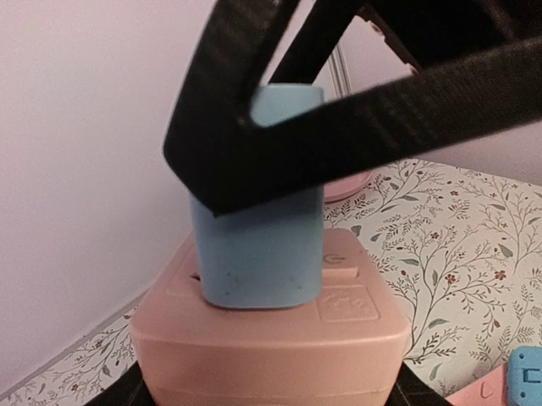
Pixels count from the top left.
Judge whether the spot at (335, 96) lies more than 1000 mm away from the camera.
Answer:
no
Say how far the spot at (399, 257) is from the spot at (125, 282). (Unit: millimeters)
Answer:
476 mm
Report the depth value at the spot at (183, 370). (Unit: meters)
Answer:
0.049 m
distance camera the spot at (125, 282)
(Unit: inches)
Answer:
19.1 in
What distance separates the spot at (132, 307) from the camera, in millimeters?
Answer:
463 mm
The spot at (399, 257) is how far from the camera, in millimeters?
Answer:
389 mm
